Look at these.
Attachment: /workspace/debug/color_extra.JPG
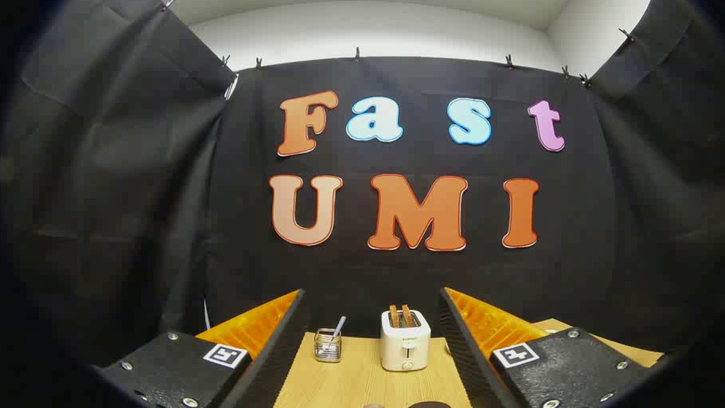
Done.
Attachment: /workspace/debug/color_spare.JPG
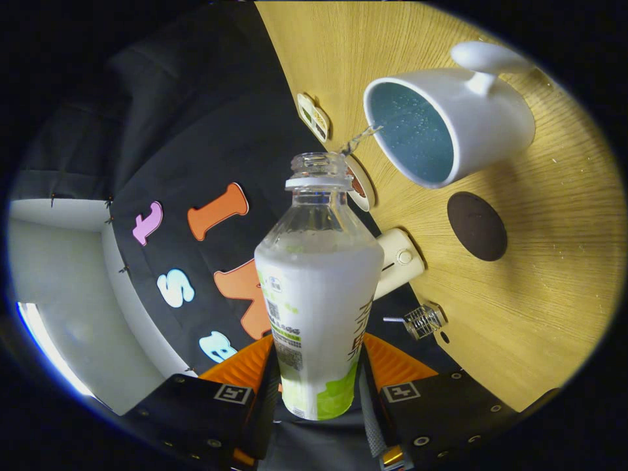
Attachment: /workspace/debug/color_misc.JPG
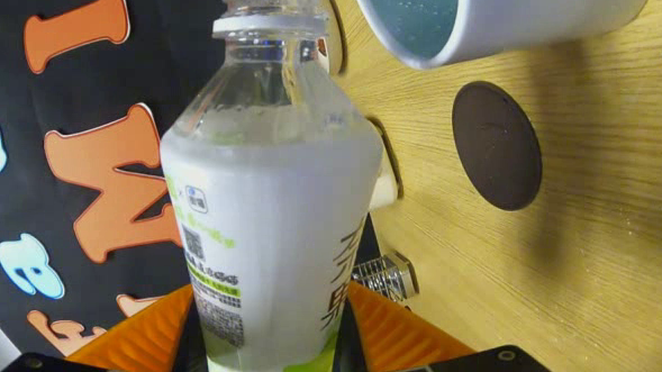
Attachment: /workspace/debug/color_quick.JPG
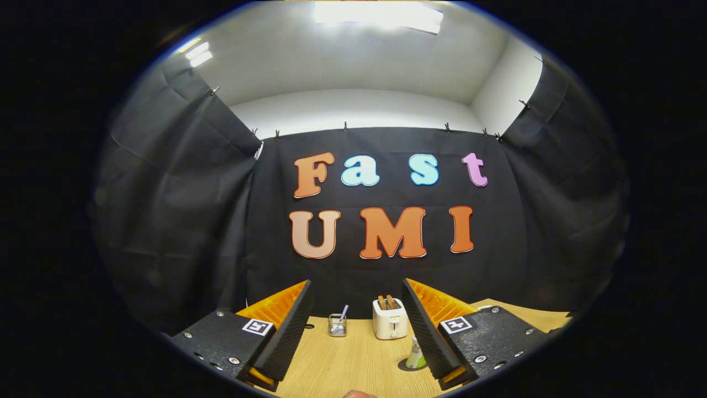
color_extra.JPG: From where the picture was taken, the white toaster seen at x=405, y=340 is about 21.1 inches away.
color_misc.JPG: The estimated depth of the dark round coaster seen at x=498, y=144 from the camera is 8.9 inches.
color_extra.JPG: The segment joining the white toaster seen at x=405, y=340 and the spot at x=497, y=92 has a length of 45.7 inches.
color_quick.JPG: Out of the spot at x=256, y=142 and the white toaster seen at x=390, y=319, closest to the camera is the white toaster seen at x=390, y=319.
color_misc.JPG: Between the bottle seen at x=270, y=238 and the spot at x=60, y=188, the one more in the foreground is the bottle seen at x=270, y=238.
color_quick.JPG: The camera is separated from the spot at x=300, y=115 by 81.2 inches.
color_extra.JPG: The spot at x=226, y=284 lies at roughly 34.2 inches from the camera.
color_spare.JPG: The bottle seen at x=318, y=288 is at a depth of 3.1 inches.
